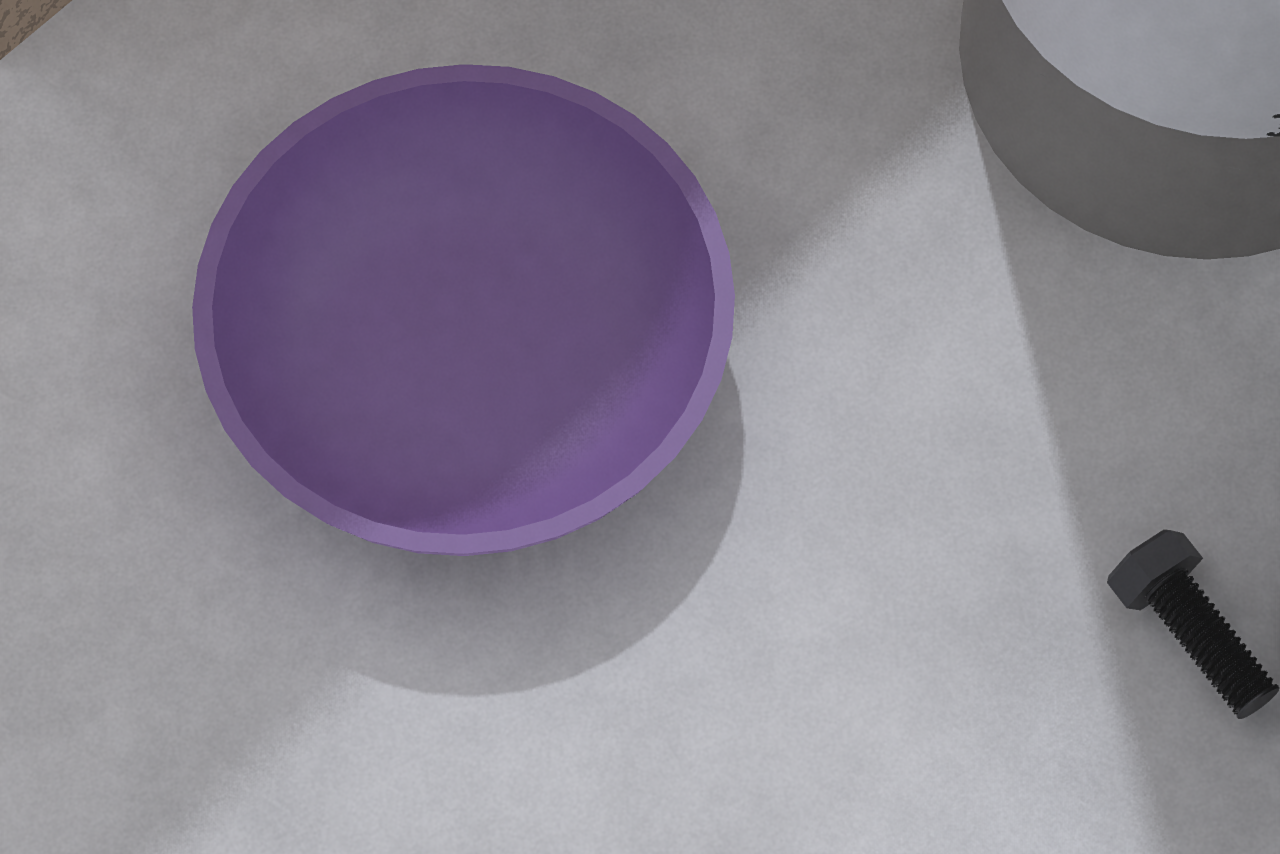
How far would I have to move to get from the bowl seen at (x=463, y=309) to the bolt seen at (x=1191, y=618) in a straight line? 5 inches
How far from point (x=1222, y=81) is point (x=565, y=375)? 4 inches
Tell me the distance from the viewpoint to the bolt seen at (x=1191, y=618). 20 inches
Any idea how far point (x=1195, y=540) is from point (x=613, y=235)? 4 inches
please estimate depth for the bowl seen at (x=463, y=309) 21 inches
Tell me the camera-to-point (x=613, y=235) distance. 21 inches
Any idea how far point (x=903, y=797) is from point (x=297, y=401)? 4 inches
